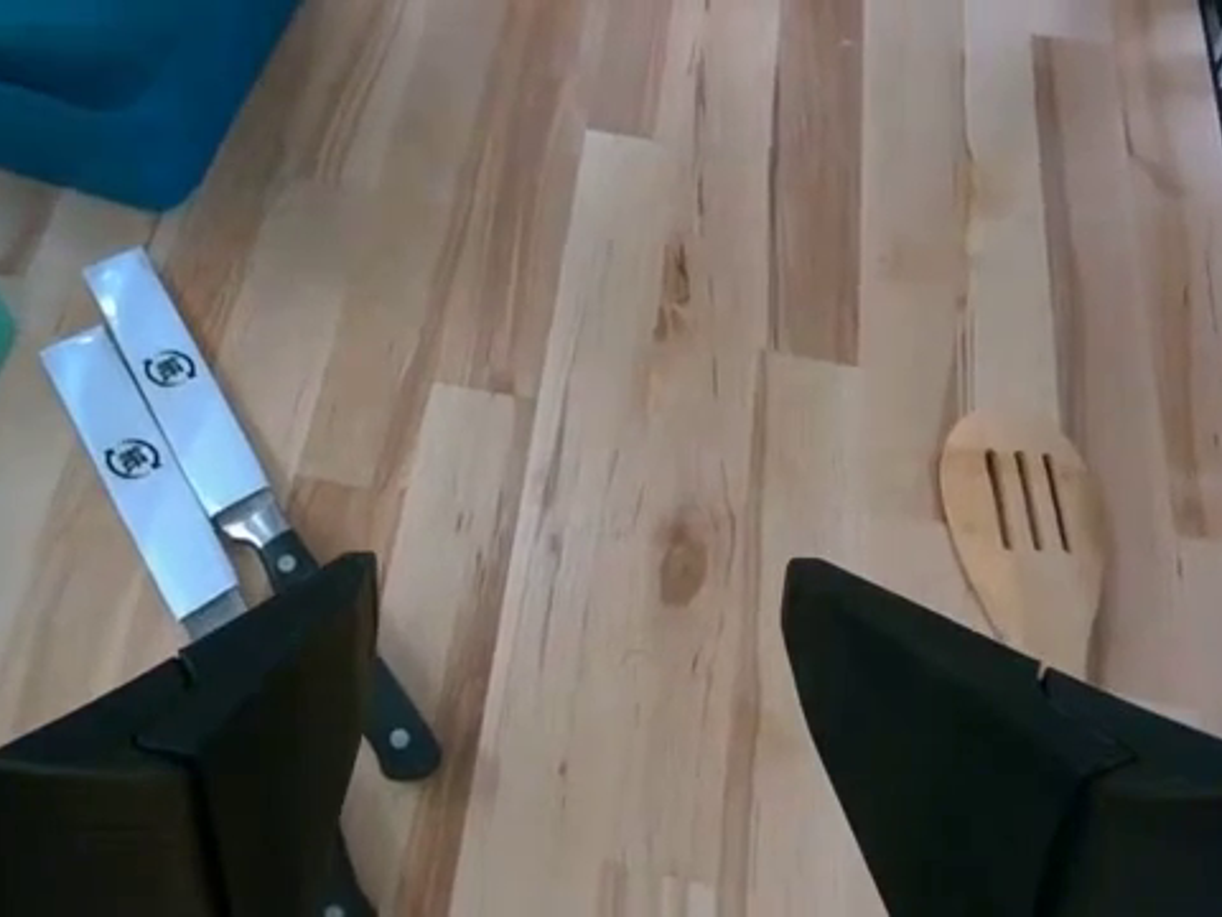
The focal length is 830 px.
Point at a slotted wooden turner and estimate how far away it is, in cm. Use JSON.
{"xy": [1017, 520], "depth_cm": 32.7}
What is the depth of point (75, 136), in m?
0.316
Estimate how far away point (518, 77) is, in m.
0.396
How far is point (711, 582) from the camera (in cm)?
31.5
